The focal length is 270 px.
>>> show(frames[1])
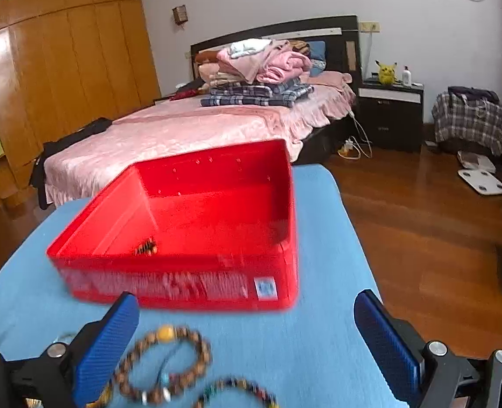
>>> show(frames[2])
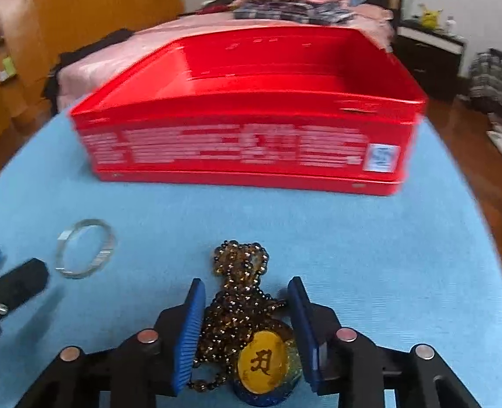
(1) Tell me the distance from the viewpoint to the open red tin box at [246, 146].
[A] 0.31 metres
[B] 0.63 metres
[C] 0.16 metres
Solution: [C] 0.16 metres
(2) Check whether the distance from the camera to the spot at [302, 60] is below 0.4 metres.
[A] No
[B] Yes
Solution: [B] Yes
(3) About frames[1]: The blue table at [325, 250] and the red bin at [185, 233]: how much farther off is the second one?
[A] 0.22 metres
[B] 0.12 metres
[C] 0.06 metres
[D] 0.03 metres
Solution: [C] 0.06 metres
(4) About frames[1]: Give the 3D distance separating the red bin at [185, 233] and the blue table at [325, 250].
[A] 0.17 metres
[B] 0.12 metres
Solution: [A] 0.17 metres
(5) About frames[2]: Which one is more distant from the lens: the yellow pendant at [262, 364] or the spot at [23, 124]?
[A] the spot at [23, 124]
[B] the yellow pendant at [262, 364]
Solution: [A] the spot at [23, 124]
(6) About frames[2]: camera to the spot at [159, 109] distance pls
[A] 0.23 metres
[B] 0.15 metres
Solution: [B] 0.15 metres
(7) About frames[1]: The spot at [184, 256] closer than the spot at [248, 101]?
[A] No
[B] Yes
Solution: [B] Yes
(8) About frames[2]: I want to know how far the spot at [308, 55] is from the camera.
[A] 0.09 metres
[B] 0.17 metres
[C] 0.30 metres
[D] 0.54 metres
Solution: [C] 0.30 metres
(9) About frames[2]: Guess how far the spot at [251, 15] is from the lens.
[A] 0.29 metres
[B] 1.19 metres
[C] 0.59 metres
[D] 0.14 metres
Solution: [B] 1.19 metres
